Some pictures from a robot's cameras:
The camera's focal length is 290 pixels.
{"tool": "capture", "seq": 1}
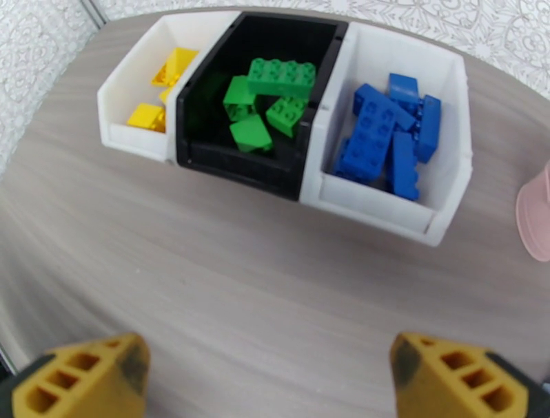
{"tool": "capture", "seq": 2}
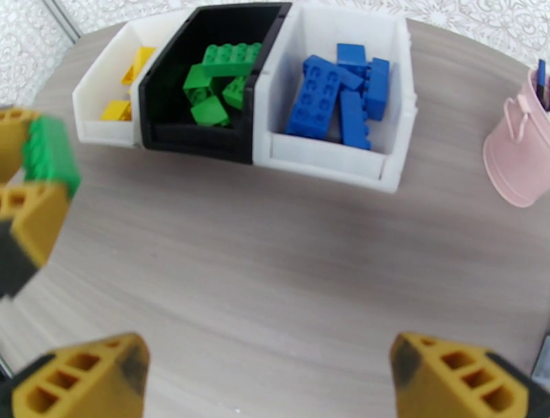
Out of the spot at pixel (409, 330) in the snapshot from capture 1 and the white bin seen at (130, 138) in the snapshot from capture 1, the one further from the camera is the white bin seen at (130, 138) in the snapshot from capture 1.
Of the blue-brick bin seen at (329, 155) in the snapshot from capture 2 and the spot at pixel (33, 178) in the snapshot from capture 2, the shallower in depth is the spot at pixel (33, 178) in the snapshot from capture 2.
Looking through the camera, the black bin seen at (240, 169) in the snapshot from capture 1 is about 0.237 meters away.
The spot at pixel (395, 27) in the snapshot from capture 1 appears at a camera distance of 0.353 meters.
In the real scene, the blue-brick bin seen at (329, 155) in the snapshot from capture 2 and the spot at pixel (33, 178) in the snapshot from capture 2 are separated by 0.200 meters, point to point.
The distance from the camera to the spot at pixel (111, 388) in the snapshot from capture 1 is 0.061 meters.
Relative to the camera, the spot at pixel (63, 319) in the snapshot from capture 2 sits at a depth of 0.245 meters.
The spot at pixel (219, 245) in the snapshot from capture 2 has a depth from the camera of 0.249 meters.
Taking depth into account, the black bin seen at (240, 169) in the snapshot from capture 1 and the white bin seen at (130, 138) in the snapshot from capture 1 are 0.134 meters apart.
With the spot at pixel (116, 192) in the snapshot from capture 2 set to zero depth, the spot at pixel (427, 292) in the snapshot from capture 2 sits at -0.081 meters.
